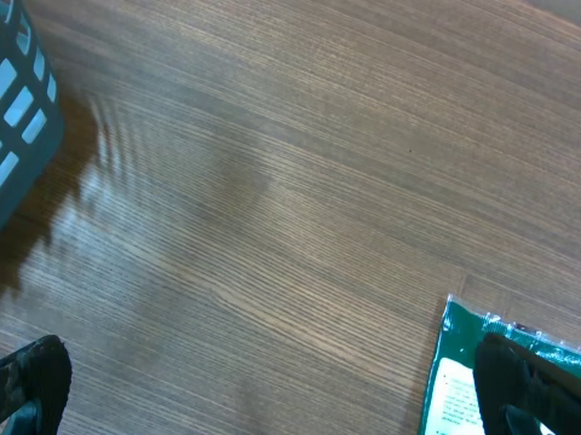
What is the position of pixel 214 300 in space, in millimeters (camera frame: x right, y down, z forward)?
(-51, 56, 264)

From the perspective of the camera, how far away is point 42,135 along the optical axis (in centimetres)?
24.5

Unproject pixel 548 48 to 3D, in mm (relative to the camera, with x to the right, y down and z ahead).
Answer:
(238, -156, 369)

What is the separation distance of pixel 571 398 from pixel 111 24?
0.365 meters

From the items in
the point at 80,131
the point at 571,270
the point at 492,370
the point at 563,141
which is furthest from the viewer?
the point at 563,141

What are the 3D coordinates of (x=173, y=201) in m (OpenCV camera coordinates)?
(-0.084, -0.012, 0.280)

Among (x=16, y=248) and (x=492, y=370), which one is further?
(x=16, y=248)

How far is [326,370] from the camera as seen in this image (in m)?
0.262

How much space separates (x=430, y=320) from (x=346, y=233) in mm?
85

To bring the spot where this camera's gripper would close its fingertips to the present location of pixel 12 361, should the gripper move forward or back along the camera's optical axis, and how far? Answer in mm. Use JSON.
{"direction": "back", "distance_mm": 21}

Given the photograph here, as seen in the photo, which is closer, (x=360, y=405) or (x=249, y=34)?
(x=360, y=405)

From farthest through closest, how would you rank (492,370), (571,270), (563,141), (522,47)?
(522,47) → (563,141) → (571,270) → (492,370)

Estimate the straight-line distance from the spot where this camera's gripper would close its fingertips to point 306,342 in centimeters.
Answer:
17.9

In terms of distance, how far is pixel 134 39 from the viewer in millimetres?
312

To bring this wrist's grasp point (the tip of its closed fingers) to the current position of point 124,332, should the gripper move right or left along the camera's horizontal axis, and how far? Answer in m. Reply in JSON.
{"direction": "left", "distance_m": 0.104}

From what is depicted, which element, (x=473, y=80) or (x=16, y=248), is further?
(x=473, y=80)

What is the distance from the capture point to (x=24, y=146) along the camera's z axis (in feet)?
0.751

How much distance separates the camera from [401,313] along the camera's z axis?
0.281 metres

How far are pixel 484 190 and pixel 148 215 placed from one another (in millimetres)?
260

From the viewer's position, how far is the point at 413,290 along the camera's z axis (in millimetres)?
286

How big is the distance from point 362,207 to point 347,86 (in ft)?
0.344

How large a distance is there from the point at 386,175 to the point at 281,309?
132mm

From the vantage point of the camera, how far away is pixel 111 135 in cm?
28.7

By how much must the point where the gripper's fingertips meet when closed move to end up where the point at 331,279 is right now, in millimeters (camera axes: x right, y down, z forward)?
(33, 10, 185)

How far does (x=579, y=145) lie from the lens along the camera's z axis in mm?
343

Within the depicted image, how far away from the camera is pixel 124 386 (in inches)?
9.53

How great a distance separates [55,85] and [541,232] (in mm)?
367
